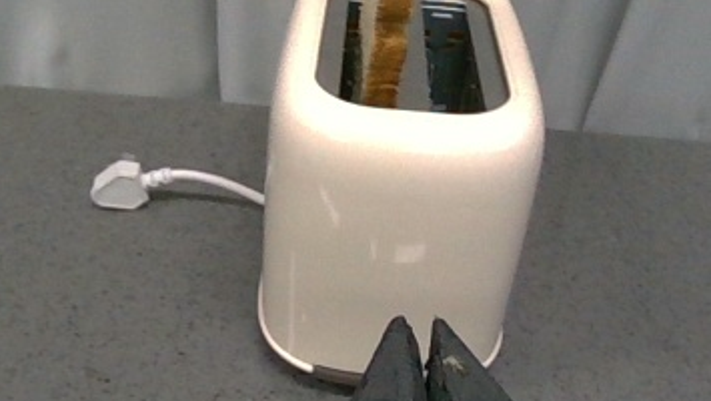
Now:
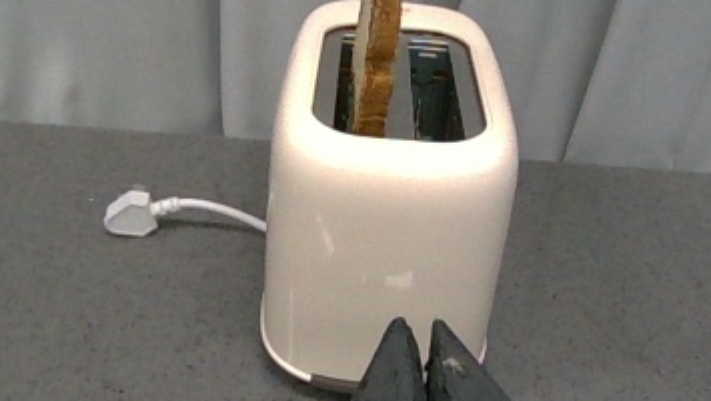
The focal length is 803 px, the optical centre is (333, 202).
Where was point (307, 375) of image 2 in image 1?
[308, 366]
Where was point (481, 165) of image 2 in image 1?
[502, 140]
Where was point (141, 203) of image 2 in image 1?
[131, 174]
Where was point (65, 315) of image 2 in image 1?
[47, 296]
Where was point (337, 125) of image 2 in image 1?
[343, 93]
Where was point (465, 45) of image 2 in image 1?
[485, 5]
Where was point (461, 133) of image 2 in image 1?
[480, 103]
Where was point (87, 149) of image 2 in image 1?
[75, 115]
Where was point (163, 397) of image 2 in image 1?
[152, 388]
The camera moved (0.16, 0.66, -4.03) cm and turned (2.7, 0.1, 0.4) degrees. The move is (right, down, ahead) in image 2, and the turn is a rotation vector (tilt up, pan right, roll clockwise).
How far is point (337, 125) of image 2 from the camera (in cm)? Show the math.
Same point in image 1: (343, 93)
Lens distortion: small
With the camera's turn undone = (343, 93) rotated by (-2.7, -0.1, -0.4) degrees = (341, 131)
Disparity in y = 131 − 125 = 6 px, too small to triangulate
Estimated depth ≈ 46.0 cm
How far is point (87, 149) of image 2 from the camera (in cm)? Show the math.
Same point in image 1: (75, 115)
Lens distortion: small
With the camera's turn undone = (75, 115) rotated by (-2.7, -0.1, -0.4) degrees = (74, 155)
Disparity in x = 74 − 87 = -13 px
Pixels from centre = 74 − 333 = -259 px
Depth = (focal length × move right − pixels from centre × move ahead) ÷ disparity = (803 × 0.16 − (-259) × (-4.03)) ÷ (-13) = (128.48 − 1043.77) ÷ (-13) = -915.29 ÷ (-13) = 70.4 cm
